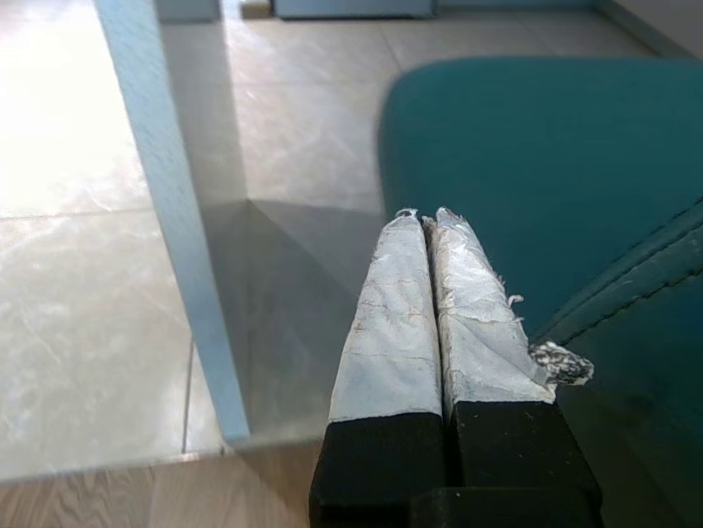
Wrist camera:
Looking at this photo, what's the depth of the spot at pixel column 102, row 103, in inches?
63.3 in.
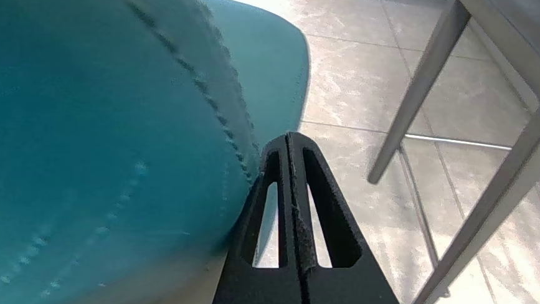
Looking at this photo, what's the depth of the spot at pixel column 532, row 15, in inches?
25.6 in.
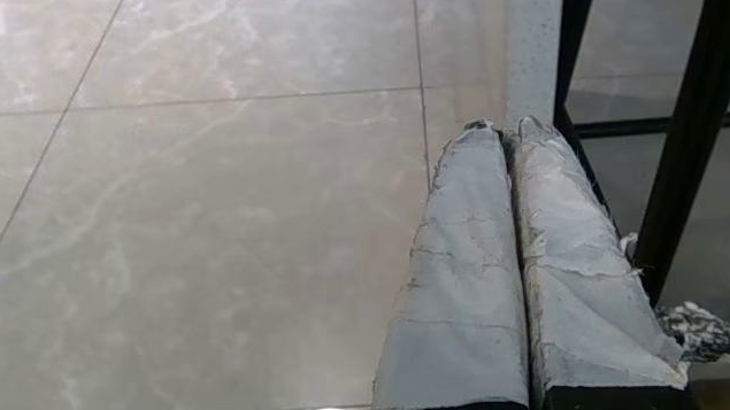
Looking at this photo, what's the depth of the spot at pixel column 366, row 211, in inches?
43.1 in.
